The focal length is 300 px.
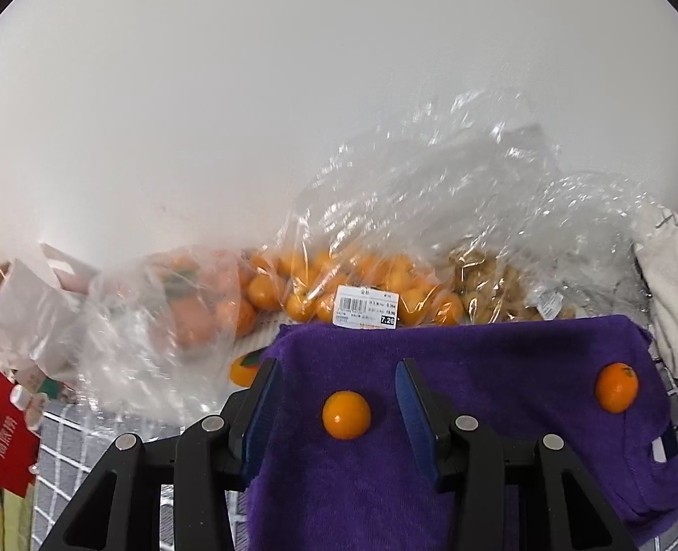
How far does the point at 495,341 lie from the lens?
21.6 centimetres

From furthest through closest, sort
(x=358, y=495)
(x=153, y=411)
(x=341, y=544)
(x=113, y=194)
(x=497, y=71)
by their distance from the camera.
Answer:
1. (x=113, y=194)
2. (x=497, y=71)
3. (x=153, y=411)
4. (x=358, y=495)
5. (x=341, y=544)

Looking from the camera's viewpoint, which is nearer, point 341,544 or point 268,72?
point 341,544

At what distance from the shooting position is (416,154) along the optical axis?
0.806 ft

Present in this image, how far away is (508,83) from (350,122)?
0.174 m

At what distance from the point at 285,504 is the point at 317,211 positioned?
238 mm

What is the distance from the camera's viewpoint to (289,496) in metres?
0.153

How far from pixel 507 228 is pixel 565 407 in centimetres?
17.8

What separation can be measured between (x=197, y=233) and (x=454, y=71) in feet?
1.128

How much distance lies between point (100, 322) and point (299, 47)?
0.316 m

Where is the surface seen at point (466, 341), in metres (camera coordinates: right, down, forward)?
(0.100, 0.051, 0.219)

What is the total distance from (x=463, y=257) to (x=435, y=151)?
107 millimetres

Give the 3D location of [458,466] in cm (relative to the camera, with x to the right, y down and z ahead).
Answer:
(3.0, 4.7, 6.0)

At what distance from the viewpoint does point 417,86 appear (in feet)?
0.800

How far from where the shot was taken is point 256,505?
137 mm

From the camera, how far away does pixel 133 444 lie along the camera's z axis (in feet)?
0.194

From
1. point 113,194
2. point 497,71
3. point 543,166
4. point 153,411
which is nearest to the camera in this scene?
point 153,411

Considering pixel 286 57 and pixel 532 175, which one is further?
pixel 532 175

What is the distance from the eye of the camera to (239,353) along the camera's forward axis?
0.272 meters

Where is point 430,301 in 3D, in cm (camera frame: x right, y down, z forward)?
(7.8, 2.2, 25.1)

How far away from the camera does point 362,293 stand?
26.7 centimetres

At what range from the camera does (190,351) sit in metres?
0.220

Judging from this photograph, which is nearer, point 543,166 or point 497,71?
point 497,71
